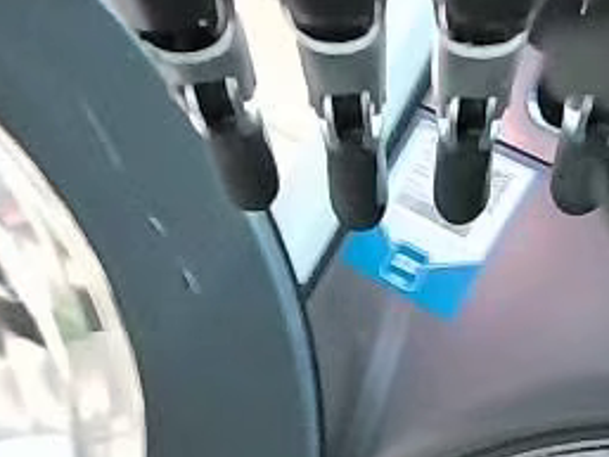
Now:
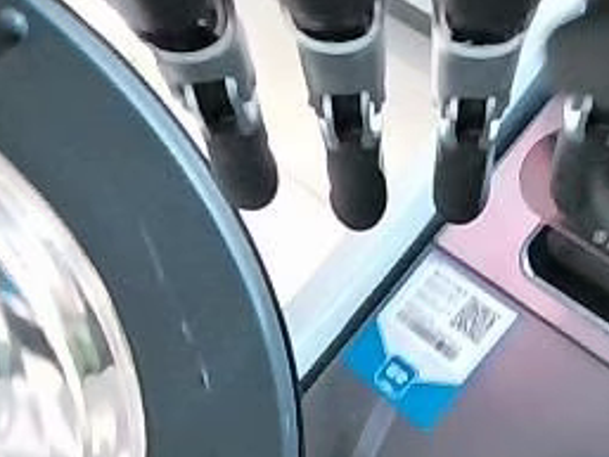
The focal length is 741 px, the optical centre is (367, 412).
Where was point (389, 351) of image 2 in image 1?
[395, 239]
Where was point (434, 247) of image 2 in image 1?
[426, 113]
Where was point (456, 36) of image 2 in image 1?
on the gripper
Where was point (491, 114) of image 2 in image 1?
on the gripper
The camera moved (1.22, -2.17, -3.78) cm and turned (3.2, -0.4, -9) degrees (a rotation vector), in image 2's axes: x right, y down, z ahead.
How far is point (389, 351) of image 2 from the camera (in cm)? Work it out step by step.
Match in image 1: (395, 239)
Lens distortion: small
Corrected for the turn = (395, 239) rotated by (-3.2, 0.4, 9) degrees = (423, 289)
Disparity in y = 289 - 351 = -62 px
Pixels from centre = 289 - 412 = -123 px
Depth = (focal length · move down - pixels from centre · move ahead) / disparity = (741 · (-2.17) - (-123) · (-3.78)) / (-62) = (-1607.97 - 464.94) / (-62) = -2072.91 / (-62) = 33.4 cm
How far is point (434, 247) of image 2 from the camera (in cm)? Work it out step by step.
Match in image 1: (426, 113)
Lens distortion: small
Corrected for the turn = (426, 113) rotated by (-3.2, 0.4, 9) degrees = (472, 173)
Disparity in y = 173 - 247 = -74 px
Pixels from centre = 173 - 412 = -239 px
Depth = (focal length · move down - pixels from centre · move ahead) / disparity = (741 · (-2.17) - (-239) · (-3.78)) / (-74) = (-1607.97 - 903.42) / (-74) = -2511.39 / (-74) = 33.9 cm
